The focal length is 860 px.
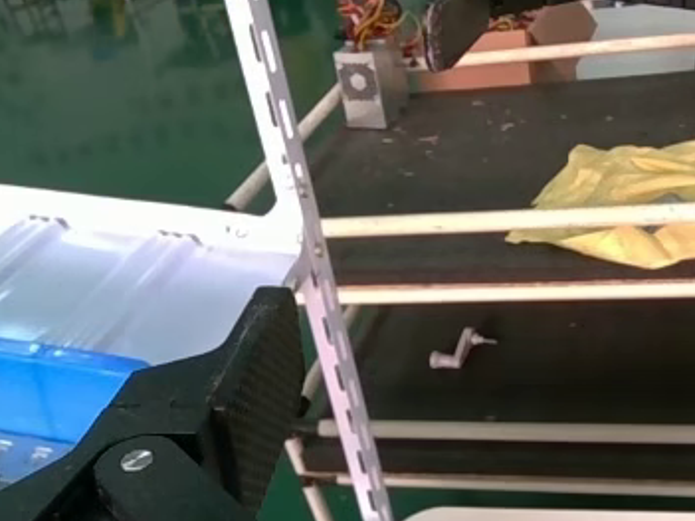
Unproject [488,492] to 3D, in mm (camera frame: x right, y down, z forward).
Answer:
(231, 379, 1390)

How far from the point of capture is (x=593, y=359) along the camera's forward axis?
1487mm

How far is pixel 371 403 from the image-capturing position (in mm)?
1474

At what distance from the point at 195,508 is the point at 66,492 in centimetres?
2.0

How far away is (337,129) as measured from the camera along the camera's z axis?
1.653 metres

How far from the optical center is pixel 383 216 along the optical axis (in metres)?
1.231

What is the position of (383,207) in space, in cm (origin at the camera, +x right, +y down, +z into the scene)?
(6.1, -8.3, 136.8)

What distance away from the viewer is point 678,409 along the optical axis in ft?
4.452

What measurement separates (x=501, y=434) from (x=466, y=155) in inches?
18.71

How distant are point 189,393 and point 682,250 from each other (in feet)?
3.328

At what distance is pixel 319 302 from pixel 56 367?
23.0cm

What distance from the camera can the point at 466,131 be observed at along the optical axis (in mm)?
1546

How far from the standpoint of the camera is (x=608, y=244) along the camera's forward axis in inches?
42.49

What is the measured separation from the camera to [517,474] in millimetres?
1321

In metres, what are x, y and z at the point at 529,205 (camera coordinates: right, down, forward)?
(0.274, -0.083, 1.270)

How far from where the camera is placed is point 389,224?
1223 millimetres

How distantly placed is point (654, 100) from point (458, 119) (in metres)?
0.366

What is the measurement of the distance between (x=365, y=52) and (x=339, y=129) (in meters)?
0.151
